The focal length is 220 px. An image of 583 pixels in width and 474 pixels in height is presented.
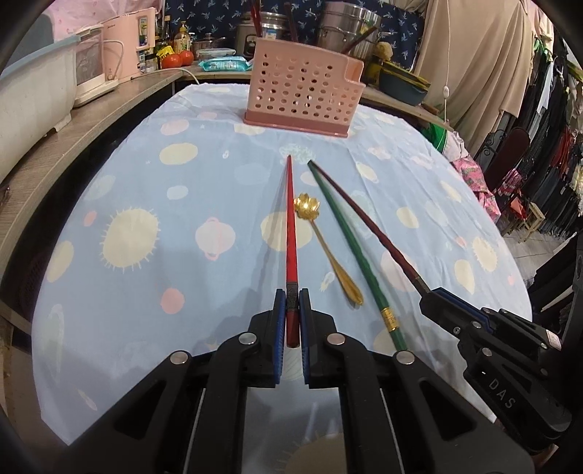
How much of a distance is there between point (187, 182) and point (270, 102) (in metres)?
0.189

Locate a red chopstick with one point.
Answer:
[290,226]

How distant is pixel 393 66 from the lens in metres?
0.647

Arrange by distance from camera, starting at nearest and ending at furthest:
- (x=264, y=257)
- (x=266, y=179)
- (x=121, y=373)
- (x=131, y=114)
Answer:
(x=121, y=373)
(x=264, y=257)
(x=266, y=179)
(x=131, y=114)

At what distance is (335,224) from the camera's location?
0.220 metres

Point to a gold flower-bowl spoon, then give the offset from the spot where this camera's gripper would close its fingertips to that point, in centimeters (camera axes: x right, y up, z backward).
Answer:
(324, 241), offset (3.0, 3.1, -7.3)

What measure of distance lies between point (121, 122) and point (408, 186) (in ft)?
1.663

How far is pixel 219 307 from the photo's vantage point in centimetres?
14.6

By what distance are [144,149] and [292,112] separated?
23.1 cm

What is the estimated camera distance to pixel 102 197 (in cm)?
18.5

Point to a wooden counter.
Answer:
(73, 128)

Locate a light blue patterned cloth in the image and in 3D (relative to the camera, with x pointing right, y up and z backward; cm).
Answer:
[146, 204], at (-14.6, 3.2, -18.9)

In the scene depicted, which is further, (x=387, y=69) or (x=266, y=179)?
(x=387, y=69)

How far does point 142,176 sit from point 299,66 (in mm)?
261

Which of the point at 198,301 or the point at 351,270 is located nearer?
the point at 198,301

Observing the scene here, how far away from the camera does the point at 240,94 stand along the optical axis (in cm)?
42.5

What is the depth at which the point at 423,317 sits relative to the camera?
167 millimetres

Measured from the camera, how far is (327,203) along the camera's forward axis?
23.8 centimetres

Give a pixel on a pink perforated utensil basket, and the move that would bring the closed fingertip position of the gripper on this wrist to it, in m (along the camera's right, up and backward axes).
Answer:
(302,91), offset (0.017, 0.257, -0.162)

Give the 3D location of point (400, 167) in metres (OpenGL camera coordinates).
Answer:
(0.182, 0.115, -0.331)

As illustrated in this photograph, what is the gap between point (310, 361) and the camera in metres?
0.072

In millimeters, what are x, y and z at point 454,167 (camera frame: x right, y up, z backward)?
(783, 332, -832)

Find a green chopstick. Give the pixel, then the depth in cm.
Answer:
(350, 241), 20.6 cm
